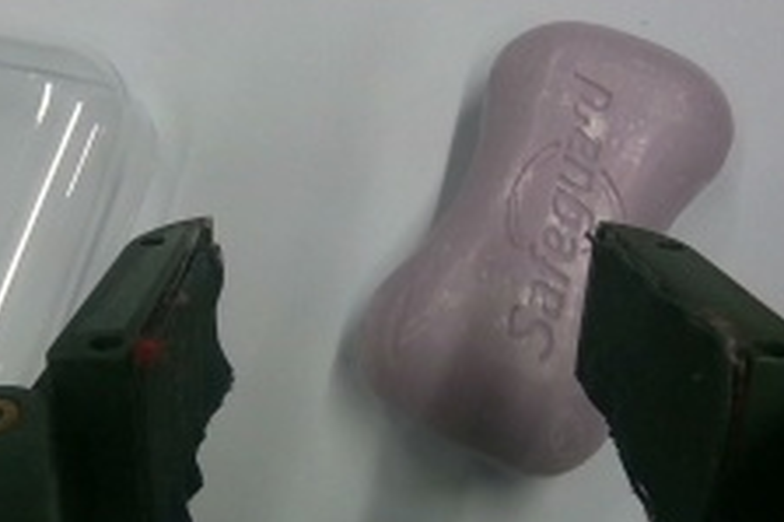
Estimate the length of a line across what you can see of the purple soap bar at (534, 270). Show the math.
Real size ≈ 8.8 cm
Opposite edges: (455, 440), (642, 40)
Apparent size = √((642 − 455)² + (440 − 40)²) = 442 px
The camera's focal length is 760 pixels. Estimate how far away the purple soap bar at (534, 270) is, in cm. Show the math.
Distance = focal length × real size / apparent size = 760 × 8.8 / 442 = 15.1 cm
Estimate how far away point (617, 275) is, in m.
0.093
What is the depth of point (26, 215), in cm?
18.9
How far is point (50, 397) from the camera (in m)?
0.072
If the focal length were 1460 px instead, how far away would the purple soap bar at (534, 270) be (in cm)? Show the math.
Distance = focal length × real size / apparent size = 1460 × 8.8 / 442 = 29.1 cm
